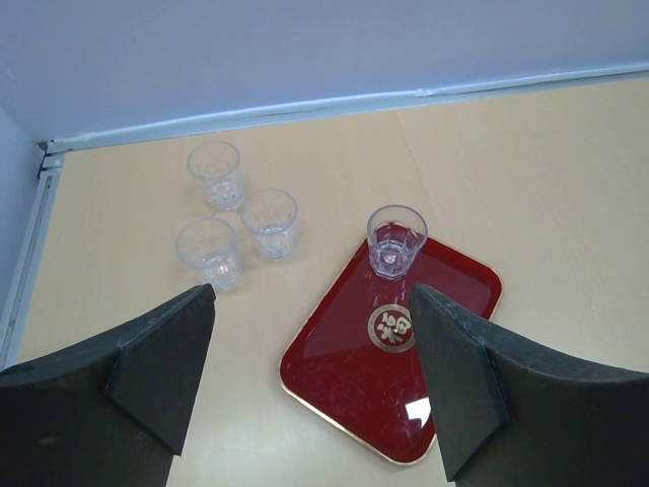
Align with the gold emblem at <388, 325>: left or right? right
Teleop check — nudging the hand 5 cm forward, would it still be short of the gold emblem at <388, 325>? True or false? true
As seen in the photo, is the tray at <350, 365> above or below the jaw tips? below
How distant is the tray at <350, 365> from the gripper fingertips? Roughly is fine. 28 cm
